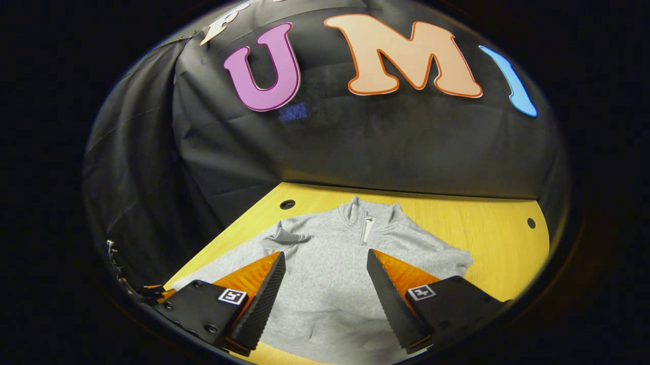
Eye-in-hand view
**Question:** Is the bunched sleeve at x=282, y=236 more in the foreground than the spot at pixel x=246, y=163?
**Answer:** yes

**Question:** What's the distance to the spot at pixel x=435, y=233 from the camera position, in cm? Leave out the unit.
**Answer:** 30.1

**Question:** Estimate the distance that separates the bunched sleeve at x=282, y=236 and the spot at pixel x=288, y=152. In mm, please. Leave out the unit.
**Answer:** 301

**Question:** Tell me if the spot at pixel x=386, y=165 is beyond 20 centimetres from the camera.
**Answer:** yes

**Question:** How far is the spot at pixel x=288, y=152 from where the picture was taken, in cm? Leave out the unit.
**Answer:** 50.5

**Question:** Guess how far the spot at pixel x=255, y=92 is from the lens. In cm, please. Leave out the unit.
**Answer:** 37.5

